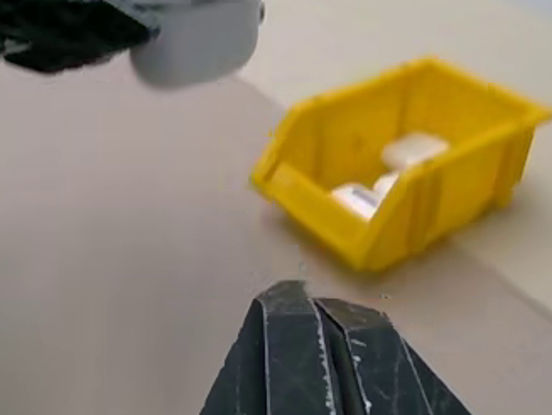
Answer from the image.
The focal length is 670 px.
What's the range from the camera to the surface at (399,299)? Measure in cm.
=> It's roughly 40 cm from the lens.
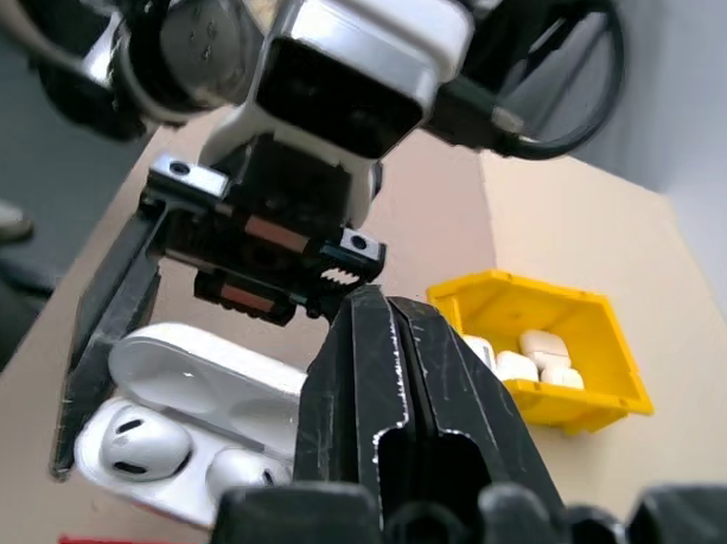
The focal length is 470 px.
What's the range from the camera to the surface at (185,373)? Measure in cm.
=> It's roughly 10 cm from the lens.
